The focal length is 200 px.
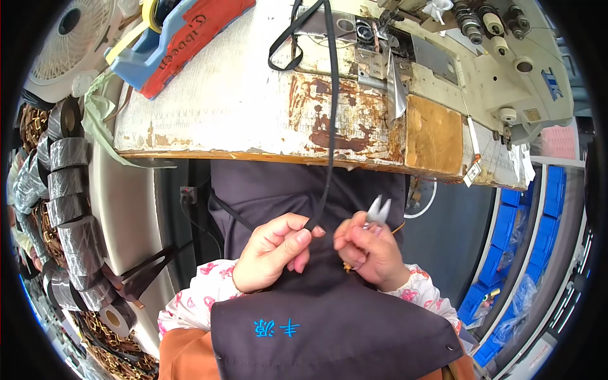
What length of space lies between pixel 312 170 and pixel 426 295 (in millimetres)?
331

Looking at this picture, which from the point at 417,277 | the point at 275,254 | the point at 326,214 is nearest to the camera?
the point at 275,254

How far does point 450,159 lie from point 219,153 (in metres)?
0.321

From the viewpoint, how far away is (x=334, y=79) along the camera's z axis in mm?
202

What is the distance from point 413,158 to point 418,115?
62 millimetres

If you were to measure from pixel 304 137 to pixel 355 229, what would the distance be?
0.376 ft

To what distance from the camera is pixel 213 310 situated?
13.7 cm

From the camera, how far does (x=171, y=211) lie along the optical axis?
89.3cm

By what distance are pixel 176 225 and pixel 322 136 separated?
3.471 ft

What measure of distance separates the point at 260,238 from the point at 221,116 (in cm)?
14.5

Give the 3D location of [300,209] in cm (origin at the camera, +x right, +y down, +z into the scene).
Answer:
(-0.7, 4.2, 35.7)

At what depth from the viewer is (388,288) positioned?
224 mm

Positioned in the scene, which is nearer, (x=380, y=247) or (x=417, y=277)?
(x=380, y=247)

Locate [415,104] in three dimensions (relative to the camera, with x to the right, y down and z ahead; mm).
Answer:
(151, -112, 216)

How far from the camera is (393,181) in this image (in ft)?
1.311

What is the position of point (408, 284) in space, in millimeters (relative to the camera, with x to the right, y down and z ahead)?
(142, 134, 213)

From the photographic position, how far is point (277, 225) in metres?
0.197

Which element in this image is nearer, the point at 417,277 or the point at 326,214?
the point at 417,277

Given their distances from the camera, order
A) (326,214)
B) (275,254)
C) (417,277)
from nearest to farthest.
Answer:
(275,254)
(417,277)
(326,214)

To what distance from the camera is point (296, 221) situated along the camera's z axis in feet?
0.639

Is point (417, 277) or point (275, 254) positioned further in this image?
point (417, 277)

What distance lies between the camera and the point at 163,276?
0.322 metres

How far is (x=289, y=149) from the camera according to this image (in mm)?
214
